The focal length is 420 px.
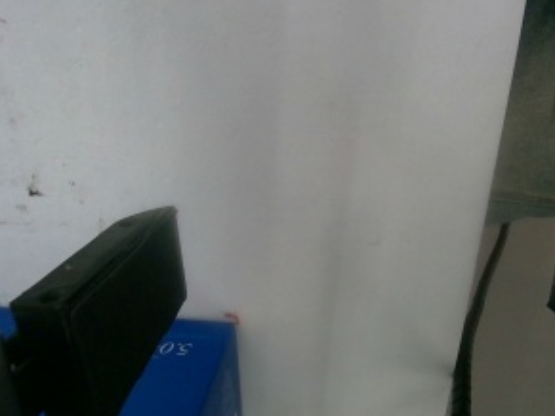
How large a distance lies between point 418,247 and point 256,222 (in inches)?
3.71

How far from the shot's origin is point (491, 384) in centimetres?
105.2

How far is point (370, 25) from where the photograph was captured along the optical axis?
0.643 ft

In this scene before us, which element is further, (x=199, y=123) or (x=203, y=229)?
(x=203, y=229)

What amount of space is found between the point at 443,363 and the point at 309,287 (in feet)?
0.34

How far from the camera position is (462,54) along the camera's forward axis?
0.19 m

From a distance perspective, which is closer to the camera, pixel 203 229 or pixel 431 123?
pixel 431 123

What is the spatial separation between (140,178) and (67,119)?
0.05 meters

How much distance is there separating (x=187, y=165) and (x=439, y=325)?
0.585 ft

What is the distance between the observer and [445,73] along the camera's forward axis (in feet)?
0.65

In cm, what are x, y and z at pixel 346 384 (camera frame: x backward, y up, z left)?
(-27.2, -11.8, -4.6)

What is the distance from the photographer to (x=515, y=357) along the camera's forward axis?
1.01 metres

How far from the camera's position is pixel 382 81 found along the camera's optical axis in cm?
20.4

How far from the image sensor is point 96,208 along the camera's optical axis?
25.2 cm

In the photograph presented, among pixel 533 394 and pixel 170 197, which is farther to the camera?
pixel 533 394

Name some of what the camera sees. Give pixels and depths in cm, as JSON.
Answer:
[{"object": "white sheet", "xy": [304, 174], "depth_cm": 22.7}]

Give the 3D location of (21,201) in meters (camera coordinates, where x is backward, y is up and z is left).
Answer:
(-0.257, 0.004, 0.146)

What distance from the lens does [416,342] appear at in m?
0.25
